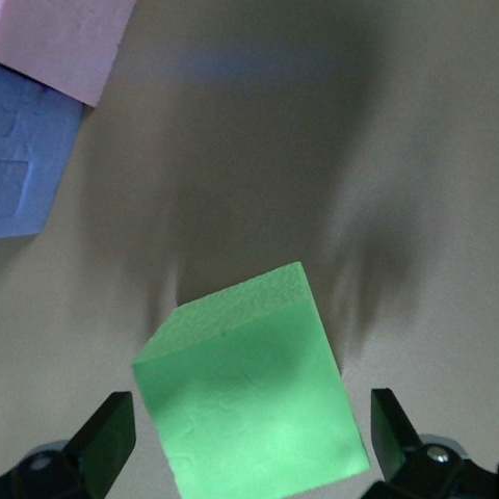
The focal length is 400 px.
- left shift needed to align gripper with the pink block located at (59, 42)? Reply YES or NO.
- YES
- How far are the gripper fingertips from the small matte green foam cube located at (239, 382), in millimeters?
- Roughly 49 millimeters.
